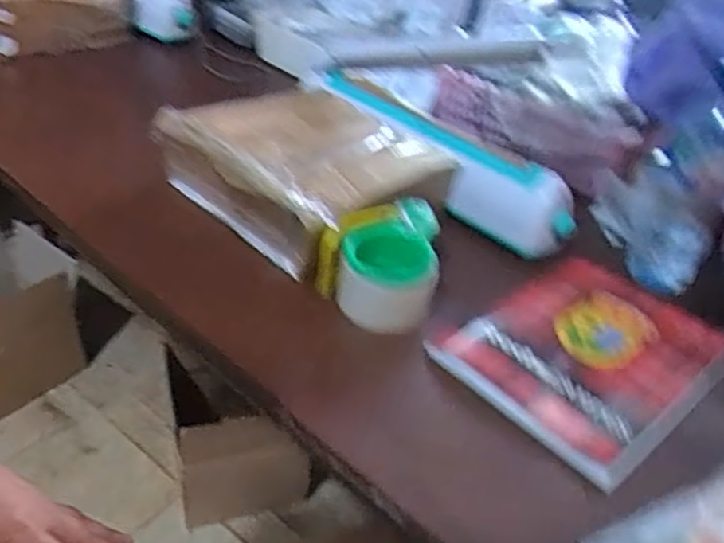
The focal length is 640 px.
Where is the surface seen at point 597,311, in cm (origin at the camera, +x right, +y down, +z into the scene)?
(22.7, 3.9, 60.8)

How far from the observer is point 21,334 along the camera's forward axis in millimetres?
1361

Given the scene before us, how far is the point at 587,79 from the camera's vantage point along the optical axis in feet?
2.51

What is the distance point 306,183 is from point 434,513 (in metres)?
0.32

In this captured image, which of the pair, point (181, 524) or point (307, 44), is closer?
point (307, 44)

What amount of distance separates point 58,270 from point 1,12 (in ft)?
1.93

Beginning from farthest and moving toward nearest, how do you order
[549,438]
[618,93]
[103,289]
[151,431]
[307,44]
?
[103,289] > [151,431] > [307,44] > [618,93] > [549,438]

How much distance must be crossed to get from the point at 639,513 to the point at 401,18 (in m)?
0.97

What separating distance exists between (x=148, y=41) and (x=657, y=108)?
2.749ft

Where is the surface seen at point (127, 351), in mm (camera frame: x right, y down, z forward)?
(-543, 186, 1513)

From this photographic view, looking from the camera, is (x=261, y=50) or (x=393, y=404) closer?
(x=393, y=404)

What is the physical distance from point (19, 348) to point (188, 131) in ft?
3.05

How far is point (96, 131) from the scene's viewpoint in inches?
38.16

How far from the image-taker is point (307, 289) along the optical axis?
605 mm

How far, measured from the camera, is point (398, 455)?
1.466 feet

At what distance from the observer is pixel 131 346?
1518 millimetres

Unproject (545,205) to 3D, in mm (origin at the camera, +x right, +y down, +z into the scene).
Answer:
(200, -72, 689)

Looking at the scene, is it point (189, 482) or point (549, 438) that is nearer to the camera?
point (549, 438)

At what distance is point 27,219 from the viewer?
137.9cm

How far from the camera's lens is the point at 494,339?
555 mm

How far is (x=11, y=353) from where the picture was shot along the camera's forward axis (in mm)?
1353

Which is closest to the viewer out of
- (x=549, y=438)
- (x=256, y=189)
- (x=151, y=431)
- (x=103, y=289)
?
(x=549, y=438)

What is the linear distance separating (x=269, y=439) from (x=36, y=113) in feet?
2.08
